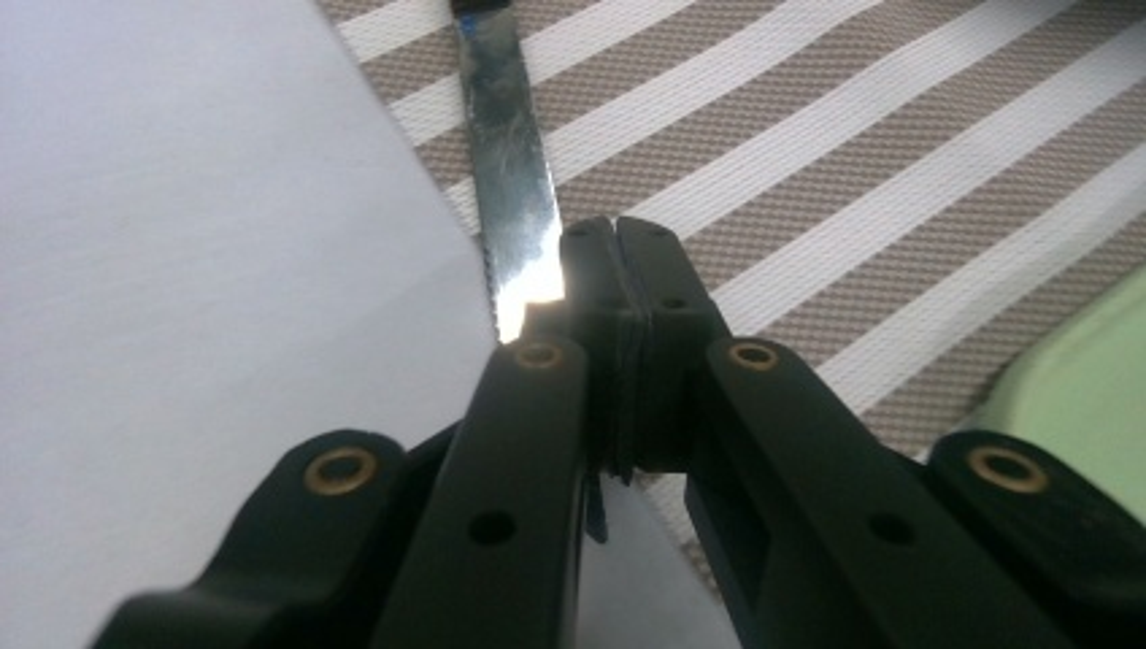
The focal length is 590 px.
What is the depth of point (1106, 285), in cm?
11.4
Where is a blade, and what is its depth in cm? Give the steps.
Position in the image: (509, 190)
Edge pixels: (471, 171), (543, 162)
Size in the image = sqrt((543 - 471)^2 + (171 - 162)^2) = 73 px
Real size: about 1.4 cm
Distance from the camera = focal length * real size / size in the image = 590 * 1.4 / 73 = 11.3 cm
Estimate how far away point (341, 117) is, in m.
0.118
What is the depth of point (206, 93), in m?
0.119
